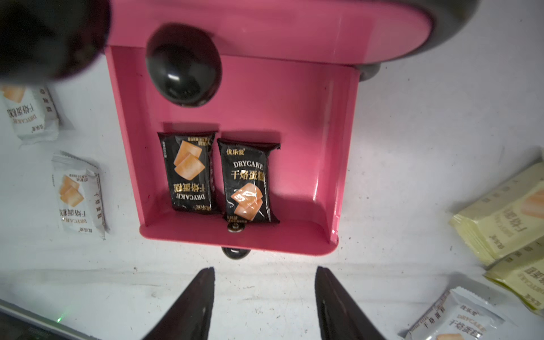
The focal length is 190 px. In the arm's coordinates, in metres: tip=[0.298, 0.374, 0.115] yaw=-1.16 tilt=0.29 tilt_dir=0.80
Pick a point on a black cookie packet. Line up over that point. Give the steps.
Black cookie packet: at (186, 148)
Where the gripper would land: (279, 204)
Gap right in the image ≈ -0.082 m
Gap up in the image ≈ 0.053 m
Image right, in the arm's axes = (cos(yaw), sin(yaw)) = (cos(-1.16), sin(-1.16)) = (0.399, -0.917)
Image up, in the arm's axes = (-sin(yaw), cos(yaw)) = (0.917, 0.399)
Move = gap right × image right + gap up × image up = -0.082 × (0.399, -0.917) + 0.053 × (0.917, 0.399) = (0.016, 0.096) m
New position = tip + move = (0.298, 0.374) + (0.016, 0.096) = (0.314, 0.470) m
Distance to move = √(0.016² + 0.096²) = 0.097 m
Already lined up (within 0.02 m)? 0.097 ≥ 0.02, so no
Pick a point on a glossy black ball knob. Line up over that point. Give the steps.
Glossy black ball knob: at (182, 54)
Where the gripper would land: (279, 204)
Gap right in the image ≈ -0.036 m
Gap up in the image ≈ 0.097 m
Image right, in the arm's axes = (cos(yaw), sin(yaw)) = (cos(-1.16), sin(-1.16)) = (0.399, -0.917)
Image up, in the arm's axes = (-sin(yaw), cos(yaw)) = (0.917, 0.399)
Move = gap right × image right + gap up × image up = -0.036 × (0.399, -0.917) + 0.097 × (0.917, 0.399) = (0.075, 0.072) m
New position = tip + move = (0.298, 0.374) + (0.075, 0.072) = (0.373, 0.446) m
Distance to move = √(0.075² + 0.072²) = 0.104 m
Already lined up (within 0.02 m)? 0.104 ≥ 0.02, so no
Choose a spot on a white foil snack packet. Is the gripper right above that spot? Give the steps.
White foil snack packet: at (459, 318)
Where the gripper would land: (279, 204)
Gap right in the image ≈ 0.186 m
Gap up in the image ≈ -0.106 m
Image right, in the arm's axes = (cos(yaw), sin(yaw)) = (cos(-1.16), sin(-1.16)) = (0.399, -0.917)
Image up, in the arm's axes = (-sin(yaw), cos(yaw)) = (0.917, 0.399)
Move = gap right × image right + gap up × image up = 0.186 × (0.399, -0.917) + (-0.106) × (0.917, 0.399) = (-0.023, -0.213) m
New position = tip + move = (0.298, 0.374) + (-0.023, -0.213) = (0.275, 0.161) m
Distance to move = √((-0.023)² + (-0.213)²) = 0.214 m
Lined up (within 0.02 m)? 0.214 ≥ 0.02, so no
